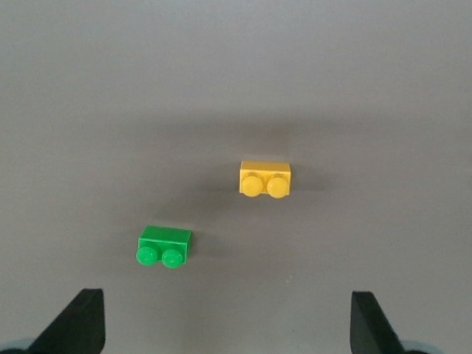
If I put my fingers on the right side of the yellow block at 258,177, from the camera's view, are they between the yellow block at 258,177 and the green brick at 160,244? Format: JSON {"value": "no"}
If you flipped this picture across its horizontal axis, on which side of the green brick at 160,244 would the yellow block at 258,177 be: right or left? Format: JSON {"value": "right"}
After mirroring the image left-to-right, which would appear higher, the yellow block at 258,177 or the green brick at 160,244? Format: JSON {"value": "the yellow block"}
If you read the image row by row starting at the top edge, which of the green brick at 160,244 or the yellow block at 258,177 comes up first? Format: JSON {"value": "the yellow block"}
